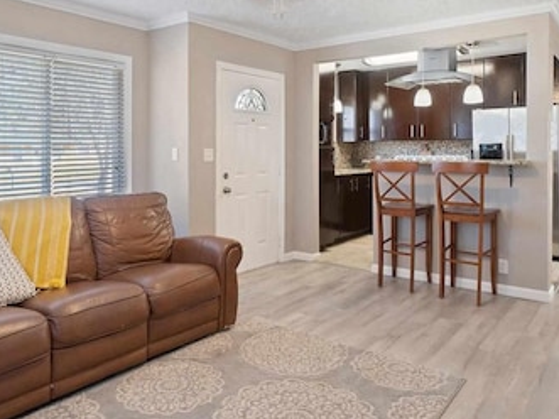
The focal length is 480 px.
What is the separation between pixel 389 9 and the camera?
4.03m

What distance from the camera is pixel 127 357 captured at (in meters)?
2.80

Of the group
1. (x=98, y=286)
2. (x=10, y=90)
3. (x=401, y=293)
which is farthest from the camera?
(x=401, y=293)

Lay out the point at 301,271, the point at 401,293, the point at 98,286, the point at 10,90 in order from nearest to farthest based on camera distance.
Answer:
the point at 98,286 → the point at 10,90 → the point at 401,293 → the point at 301,271

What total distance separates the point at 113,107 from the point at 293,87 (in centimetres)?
208

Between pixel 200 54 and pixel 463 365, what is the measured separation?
3.30m

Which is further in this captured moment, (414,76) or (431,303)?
(414,76)

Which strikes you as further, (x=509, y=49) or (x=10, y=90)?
(x=509, y=49)

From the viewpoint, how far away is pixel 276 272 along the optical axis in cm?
509

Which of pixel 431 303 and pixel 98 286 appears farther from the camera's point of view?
pixel 431 303

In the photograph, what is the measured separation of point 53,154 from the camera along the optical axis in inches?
157

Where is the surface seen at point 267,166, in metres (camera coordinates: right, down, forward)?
(-0.13, -0.50, 5.29)

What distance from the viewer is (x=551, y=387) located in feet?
8.78

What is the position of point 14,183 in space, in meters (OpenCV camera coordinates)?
(-2.09, -0.22, 3.77)

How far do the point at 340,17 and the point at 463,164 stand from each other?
5.71 ft

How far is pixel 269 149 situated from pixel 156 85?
1.42 metres

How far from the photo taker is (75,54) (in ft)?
13.2

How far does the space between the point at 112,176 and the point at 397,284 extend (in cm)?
288

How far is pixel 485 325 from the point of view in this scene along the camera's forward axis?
358 cm

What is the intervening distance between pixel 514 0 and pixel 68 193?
4065 mm

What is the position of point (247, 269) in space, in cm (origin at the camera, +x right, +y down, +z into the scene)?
(-34, 61, 516)

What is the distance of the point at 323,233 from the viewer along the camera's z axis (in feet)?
20.2

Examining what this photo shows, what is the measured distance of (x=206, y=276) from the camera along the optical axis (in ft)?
10.6
